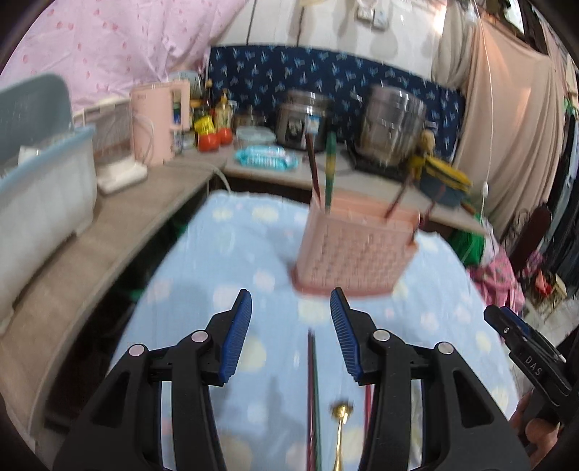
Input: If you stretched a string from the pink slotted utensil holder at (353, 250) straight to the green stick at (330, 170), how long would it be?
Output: 4.8 inches
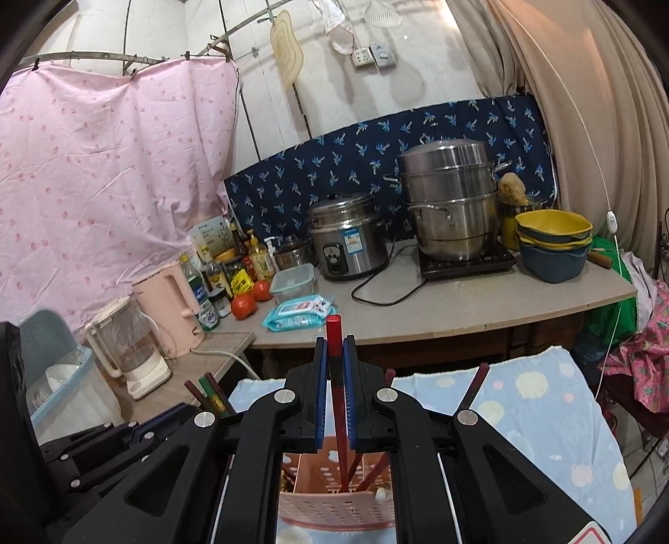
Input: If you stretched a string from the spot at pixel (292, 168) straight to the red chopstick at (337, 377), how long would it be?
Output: 42.2 inches
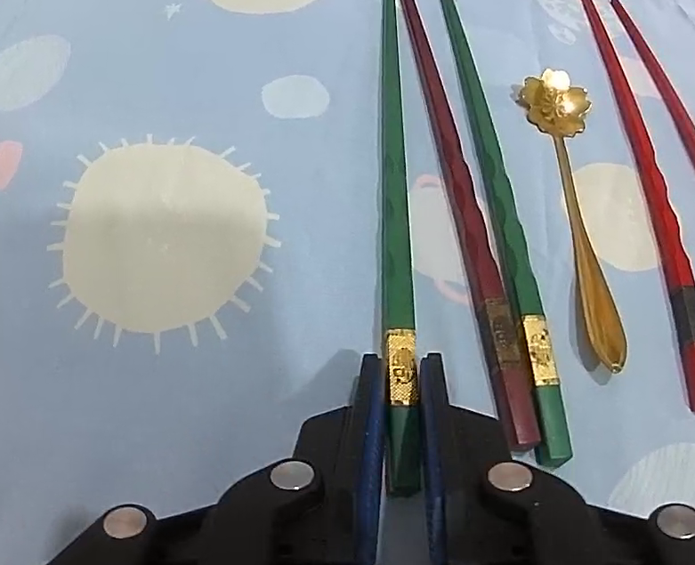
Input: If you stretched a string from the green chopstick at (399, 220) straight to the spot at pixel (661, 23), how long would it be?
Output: 8.6 inches
